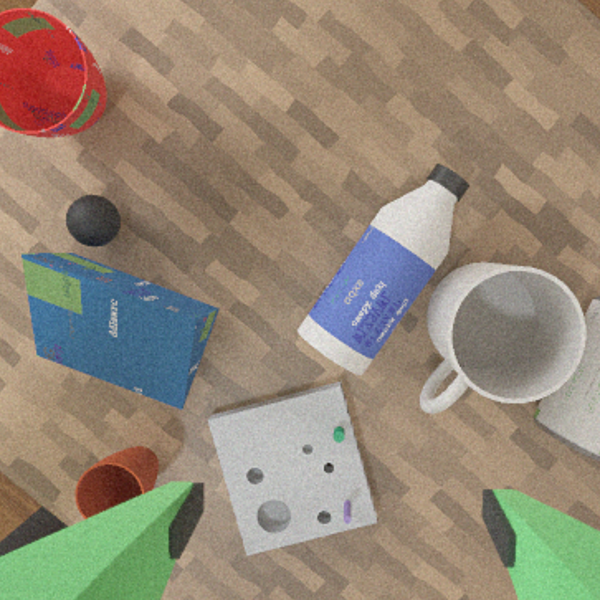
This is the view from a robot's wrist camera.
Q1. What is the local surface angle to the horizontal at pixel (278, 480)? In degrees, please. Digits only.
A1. 0

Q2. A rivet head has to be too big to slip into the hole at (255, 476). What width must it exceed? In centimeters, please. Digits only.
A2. 1.4

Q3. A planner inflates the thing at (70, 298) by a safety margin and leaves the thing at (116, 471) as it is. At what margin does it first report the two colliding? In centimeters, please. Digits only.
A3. 3.9

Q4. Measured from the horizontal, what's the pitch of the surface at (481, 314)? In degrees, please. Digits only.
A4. 0

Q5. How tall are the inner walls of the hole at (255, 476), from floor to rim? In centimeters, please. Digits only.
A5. 1.3

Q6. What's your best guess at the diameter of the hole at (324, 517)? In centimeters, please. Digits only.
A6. 1.1

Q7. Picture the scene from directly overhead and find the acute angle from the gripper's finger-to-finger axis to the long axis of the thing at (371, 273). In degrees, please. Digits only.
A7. 57

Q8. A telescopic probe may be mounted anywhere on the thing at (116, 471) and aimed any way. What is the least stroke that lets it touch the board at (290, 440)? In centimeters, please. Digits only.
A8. 4.9

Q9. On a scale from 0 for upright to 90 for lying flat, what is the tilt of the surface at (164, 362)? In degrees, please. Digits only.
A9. 46

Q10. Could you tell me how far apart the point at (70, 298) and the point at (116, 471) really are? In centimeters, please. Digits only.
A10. 15.5

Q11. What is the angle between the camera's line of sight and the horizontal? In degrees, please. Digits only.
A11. 84

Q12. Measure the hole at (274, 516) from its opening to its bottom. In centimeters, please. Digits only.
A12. 1.4

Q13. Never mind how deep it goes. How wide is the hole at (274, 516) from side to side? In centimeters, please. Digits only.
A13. 2.8

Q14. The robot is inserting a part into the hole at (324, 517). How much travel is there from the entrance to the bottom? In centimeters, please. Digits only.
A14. 1.2

